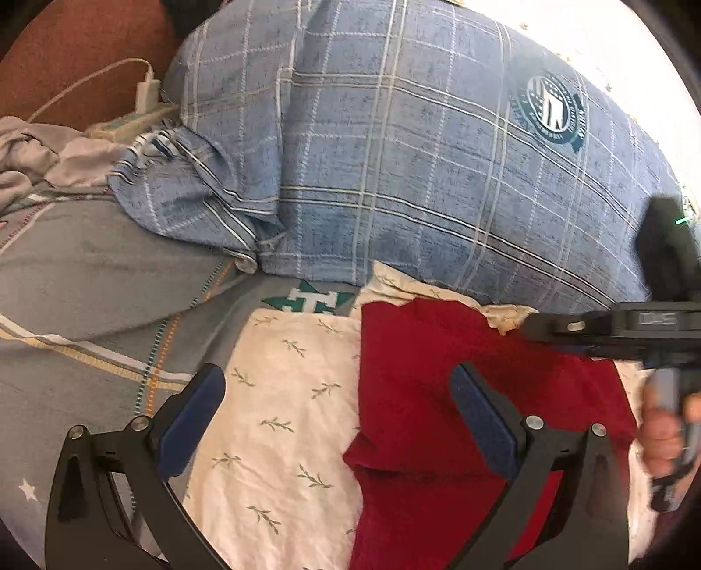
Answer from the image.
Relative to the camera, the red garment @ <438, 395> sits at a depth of 185 millimeters.
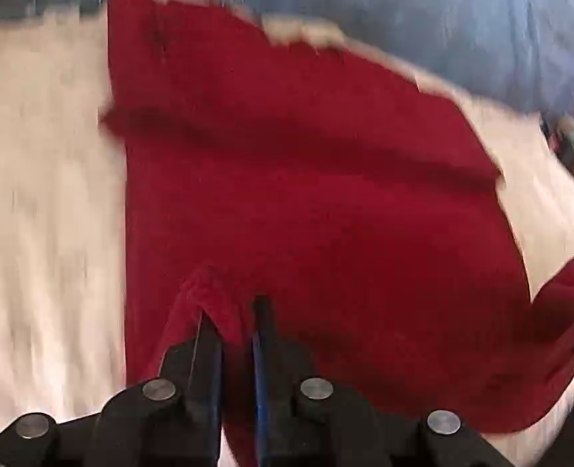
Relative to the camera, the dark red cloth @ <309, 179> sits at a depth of 278 millimeters.
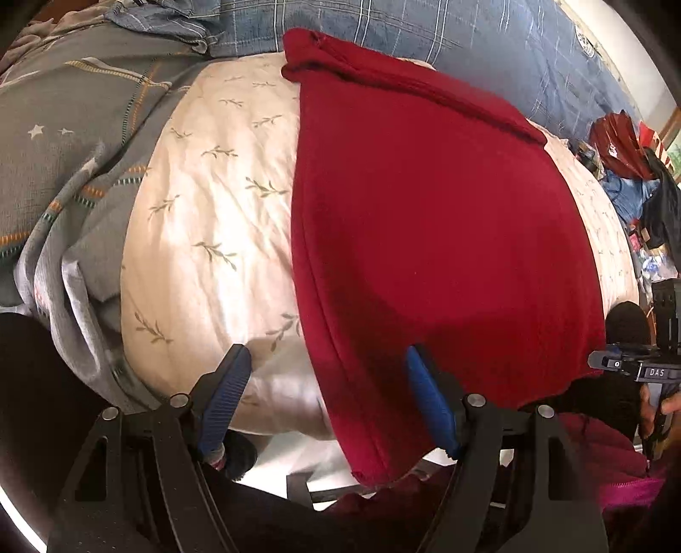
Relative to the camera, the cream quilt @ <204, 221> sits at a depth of 125 millimeters.
